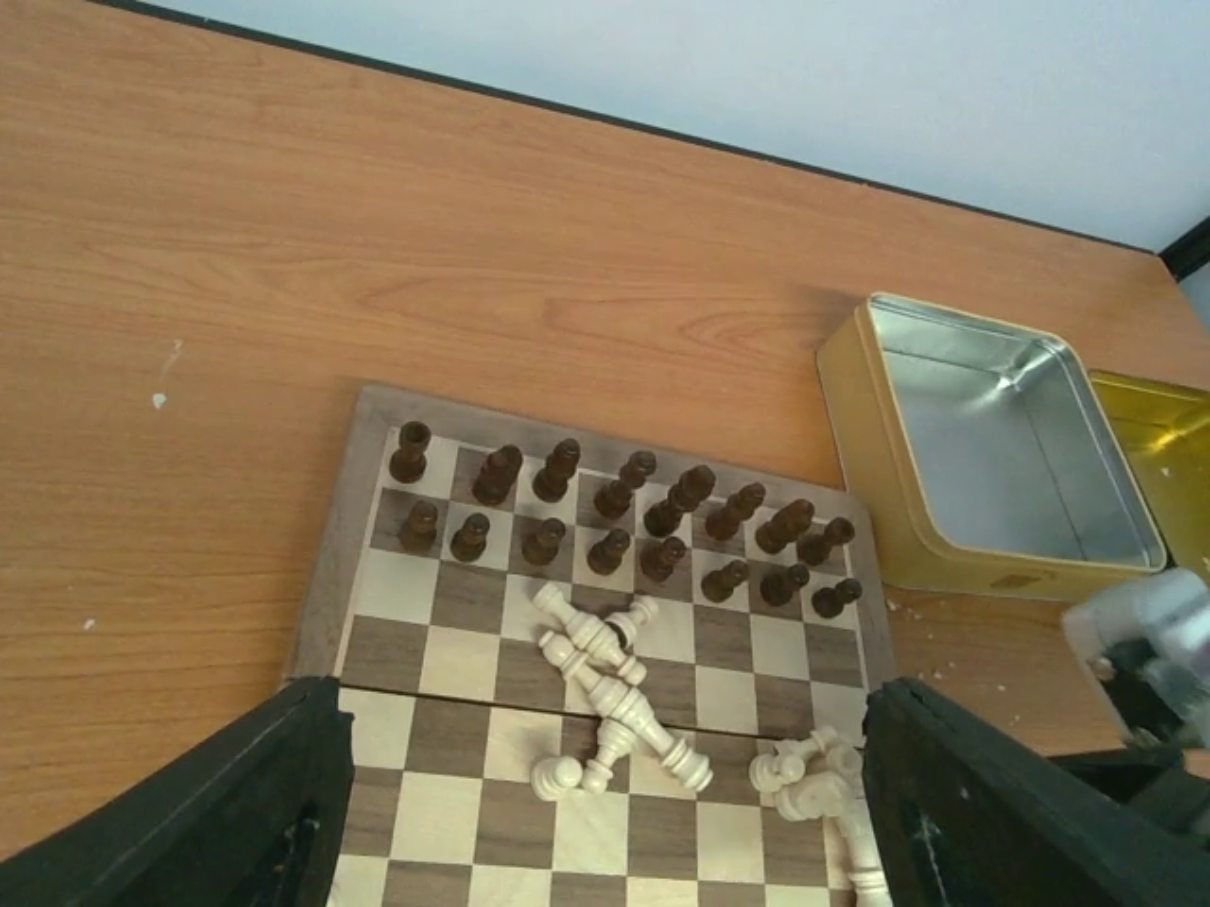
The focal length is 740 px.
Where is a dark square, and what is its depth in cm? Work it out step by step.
Location: (384, 660)
Endpoints: (349, 649), (421, 661)
Span in the image = sqrt((421 - 349)^2 + (661 - 649)^2) = 73 px
True span: about 2.9 cm
Distance = focal length * true span / span in the image = 740 * 2.9 / 73 = 29.4 cm
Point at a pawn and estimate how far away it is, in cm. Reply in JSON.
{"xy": [467, 543], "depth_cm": 31.7}
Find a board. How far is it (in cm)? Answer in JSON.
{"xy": [456, 700], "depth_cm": 30.0}
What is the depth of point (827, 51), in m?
0.565
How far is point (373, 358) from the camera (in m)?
0.395
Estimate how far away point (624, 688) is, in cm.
30.8
